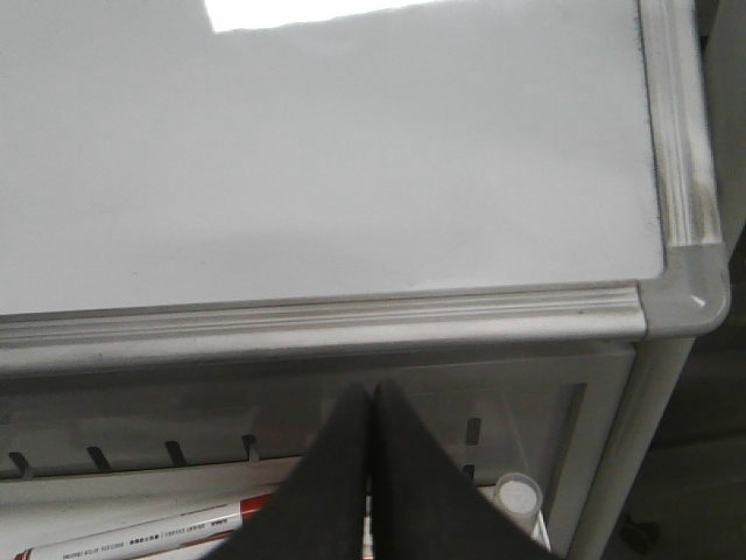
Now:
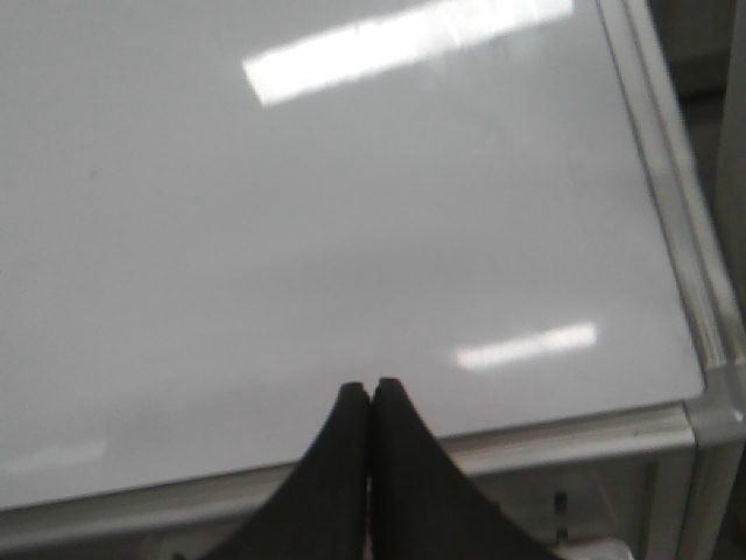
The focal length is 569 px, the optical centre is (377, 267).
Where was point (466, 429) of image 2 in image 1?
[382, 290]
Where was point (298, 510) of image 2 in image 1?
on the gripper
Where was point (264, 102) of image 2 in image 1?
out of view
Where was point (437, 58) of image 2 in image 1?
out of view
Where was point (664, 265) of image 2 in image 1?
[641, 121]
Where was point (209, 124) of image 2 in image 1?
out of view
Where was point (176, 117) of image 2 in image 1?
out of view
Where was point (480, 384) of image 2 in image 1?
[406, 237]
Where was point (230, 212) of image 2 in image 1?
out of view
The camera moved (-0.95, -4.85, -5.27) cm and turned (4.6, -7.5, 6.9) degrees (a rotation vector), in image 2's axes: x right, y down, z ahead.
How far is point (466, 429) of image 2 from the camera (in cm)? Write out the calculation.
In image 1: (382, 290)
Lens distortion: small
Corrected for the turn = (382, 290) rotated by (-4.6, 7.5, -6.9) degrees = (463, 331)
Shift in y = 331 - 429 = -98 px
Pixels from centre = 331 - 267 = 64 px
Depth = (focal length · move down - pixels from centre · move ahead) / shift = (569 · (-4.85) - 64 · (-5.27)) / (-98) = (-2759.65 - (-337.28)) / (-98) = -2422.37 / (-98) = 24.7 cm
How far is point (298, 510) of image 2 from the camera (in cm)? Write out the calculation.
In image 1: it moves with the camera, so can't triangulate
Depth ≈ 7.0 cm
